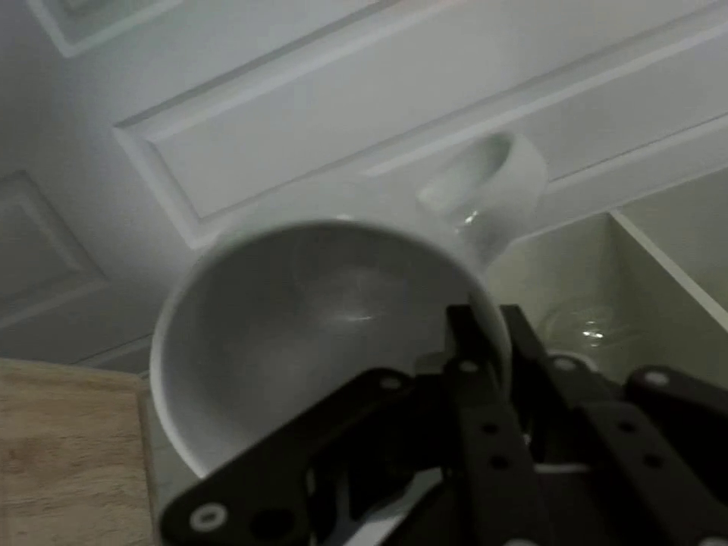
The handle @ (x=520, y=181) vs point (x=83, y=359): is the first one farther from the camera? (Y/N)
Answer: N
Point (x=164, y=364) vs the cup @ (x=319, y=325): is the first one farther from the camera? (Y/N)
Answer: N
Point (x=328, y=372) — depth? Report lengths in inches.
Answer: 8.3 inches
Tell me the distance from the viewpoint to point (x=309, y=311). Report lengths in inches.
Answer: 8.5 inches
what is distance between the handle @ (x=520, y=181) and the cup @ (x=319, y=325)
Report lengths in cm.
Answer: 9.5 centimetres
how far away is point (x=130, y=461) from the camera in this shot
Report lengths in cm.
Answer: 36.0 centimetres
